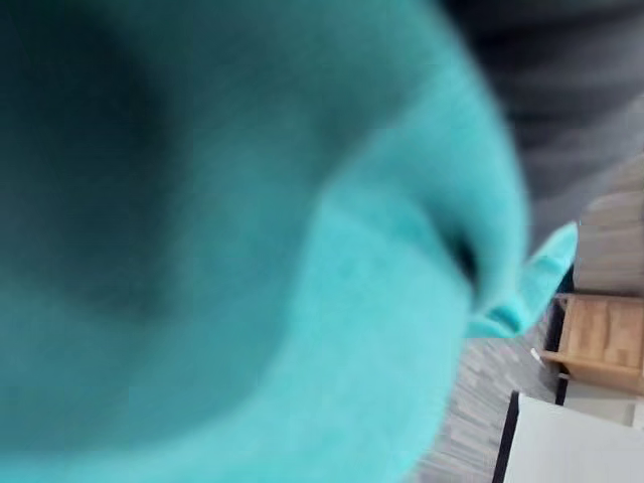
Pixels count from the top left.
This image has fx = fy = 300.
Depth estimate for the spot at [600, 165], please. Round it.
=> About 3 inches
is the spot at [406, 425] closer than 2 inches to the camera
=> Nope
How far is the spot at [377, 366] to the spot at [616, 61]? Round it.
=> About 3 inches
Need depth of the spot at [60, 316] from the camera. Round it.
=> About 2 inches
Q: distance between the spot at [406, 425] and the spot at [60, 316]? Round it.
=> About 3 inches
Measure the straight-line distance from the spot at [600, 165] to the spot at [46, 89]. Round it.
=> About 4 inches
